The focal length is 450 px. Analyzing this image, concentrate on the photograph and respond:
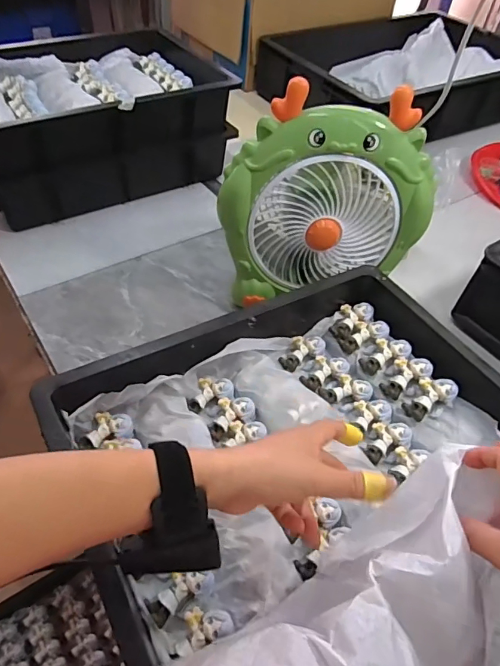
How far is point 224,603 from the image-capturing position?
38.8cm

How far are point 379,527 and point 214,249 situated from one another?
0.505 m

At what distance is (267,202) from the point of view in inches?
21.48

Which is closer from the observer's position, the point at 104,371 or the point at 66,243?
the point at 104,371

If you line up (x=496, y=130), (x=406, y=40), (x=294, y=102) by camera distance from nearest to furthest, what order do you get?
1. (x=294, y=102)
2. (x=496, y=130)
3. (x=406, y=40)

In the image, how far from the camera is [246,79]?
1135 mm

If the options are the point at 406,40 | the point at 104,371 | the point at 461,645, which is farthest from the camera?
the point at 406,40

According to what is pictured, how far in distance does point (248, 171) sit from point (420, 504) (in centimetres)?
38.6

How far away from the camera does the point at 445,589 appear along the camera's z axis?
28.4cm

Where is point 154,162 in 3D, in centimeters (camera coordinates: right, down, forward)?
(-16.6, -29.1, 78.4)

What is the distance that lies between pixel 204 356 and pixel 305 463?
0.231 m

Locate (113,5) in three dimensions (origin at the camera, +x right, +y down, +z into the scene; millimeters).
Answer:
(-540, -1276, 1812)

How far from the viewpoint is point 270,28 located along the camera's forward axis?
1.090 metres

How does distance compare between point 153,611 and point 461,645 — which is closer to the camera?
point 461,645

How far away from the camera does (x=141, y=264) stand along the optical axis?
0.701m

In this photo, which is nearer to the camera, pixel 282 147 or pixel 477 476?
pixel 477 476

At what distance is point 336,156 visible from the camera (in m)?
0.522

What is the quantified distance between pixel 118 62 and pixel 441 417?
0.846 m

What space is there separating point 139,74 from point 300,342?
616 millimetres

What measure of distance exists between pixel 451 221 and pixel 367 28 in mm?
642

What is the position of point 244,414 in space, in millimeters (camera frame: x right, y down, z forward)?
(-8, 92, 503)

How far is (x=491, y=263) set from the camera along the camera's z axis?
60.4 cm

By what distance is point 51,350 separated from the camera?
1.889 feet
